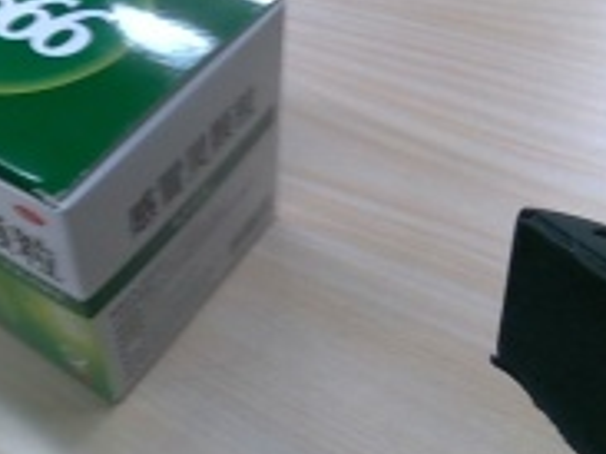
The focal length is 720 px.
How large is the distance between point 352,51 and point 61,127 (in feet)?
0.52

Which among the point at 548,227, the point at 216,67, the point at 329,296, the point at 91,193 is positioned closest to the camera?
the point at 548,227

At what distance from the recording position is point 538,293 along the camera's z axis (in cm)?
9.8

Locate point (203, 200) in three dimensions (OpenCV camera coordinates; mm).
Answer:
(-23, -6, 164)

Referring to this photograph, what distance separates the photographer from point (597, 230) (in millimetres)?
97

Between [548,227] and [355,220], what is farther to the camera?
[355,220]

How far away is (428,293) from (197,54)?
95mm

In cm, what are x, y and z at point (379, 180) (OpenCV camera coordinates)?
(2.2, -1.4, 22.6)

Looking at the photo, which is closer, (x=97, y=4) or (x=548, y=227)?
(x=548, y=227)

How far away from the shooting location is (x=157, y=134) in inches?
5.25

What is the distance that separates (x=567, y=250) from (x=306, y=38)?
0.644 ft

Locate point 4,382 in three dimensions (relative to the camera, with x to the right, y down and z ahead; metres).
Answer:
(-0.076, 0.040, 0.175)

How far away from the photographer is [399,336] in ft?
0.63

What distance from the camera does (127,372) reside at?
170 mm

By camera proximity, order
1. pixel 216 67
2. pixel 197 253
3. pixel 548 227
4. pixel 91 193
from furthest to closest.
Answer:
pixel 197 253
pixel 216 67
pixel 91 193
pixel 548 227

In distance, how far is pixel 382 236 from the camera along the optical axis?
212mm

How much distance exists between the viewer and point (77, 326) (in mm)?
148

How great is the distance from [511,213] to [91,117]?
13.4 cm

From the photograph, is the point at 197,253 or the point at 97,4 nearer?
the point at 97,4

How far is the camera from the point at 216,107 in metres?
0.15

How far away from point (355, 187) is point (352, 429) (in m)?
0.08

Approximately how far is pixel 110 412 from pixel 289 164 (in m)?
0.10

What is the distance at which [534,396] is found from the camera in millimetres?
101
